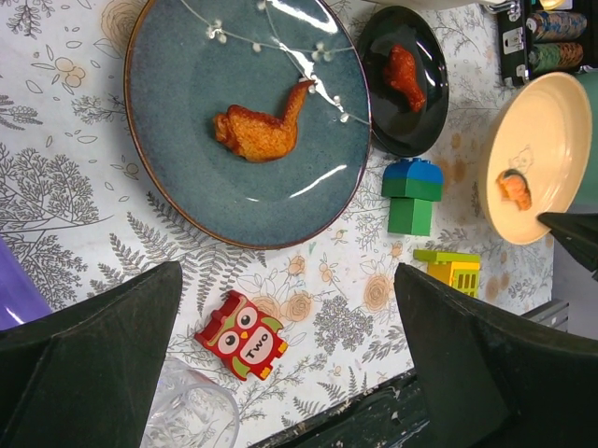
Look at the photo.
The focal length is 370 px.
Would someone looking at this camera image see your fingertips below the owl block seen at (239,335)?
no
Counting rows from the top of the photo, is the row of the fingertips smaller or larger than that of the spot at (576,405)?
smaller
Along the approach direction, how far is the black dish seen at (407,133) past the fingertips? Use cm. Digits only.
25.2
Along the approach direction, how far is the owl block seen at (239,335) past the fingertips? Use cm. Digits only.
3.6
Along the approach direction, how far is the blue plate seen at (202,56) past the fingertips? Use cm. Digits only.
17.8
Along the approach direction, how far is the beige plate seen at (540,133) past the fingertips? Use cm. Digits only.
29.1
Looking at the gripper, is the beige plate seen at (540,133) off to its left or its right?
right
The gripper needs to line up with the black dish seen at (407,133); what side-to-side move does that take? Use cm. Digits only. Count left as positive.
-12.6
